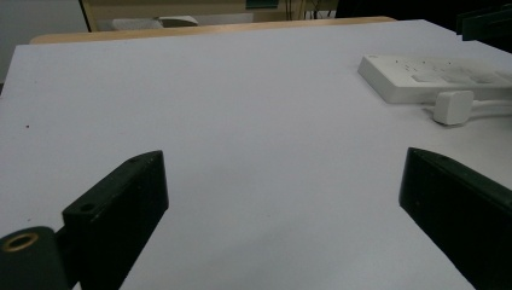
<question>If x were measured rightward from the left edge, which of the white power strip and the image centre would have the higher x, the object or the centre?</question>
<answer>The object.</answer>
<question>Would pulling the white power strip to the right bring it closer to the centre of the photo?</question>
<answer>No.</answer>
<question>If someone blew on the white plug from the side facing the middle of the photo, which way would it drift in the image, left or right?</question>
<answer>Right.</answer>
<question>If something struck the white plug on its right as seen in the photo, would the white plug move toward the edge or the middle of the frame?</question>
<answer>The middle.</answer>
